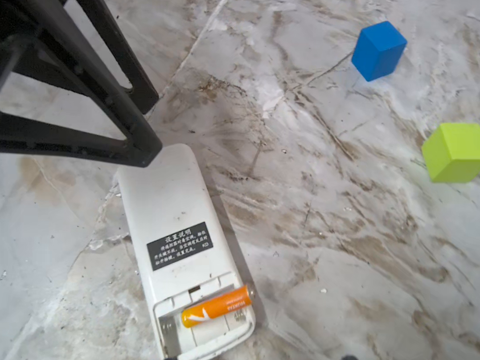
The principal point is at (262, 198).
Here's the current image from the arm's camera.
Question: Identify the black label and give its position relative to the camera as x, y, z in cm, using the axes x right, y down, z forward.
Answer: -4.2, 2.2, 18.4

Question: in camera coordinates (x right, y down, z forward), what is the position of the battery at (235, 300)? use cm.
Answer: -1.3, 5.1, 16.5

